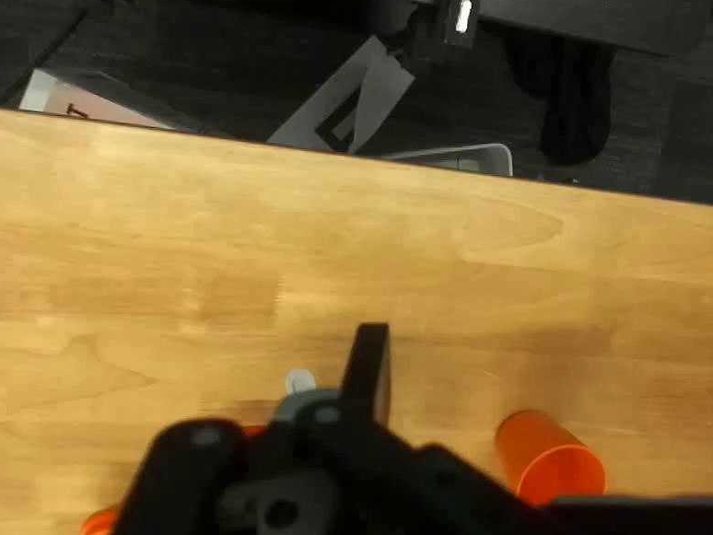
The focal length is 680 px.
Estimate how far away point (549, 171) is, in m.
1.406
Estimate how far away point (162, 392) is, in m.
0.519
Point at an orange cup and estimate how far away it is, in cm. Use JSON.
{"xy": [569, 474], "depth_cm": 57.7}
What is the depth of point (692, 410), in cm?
65.0
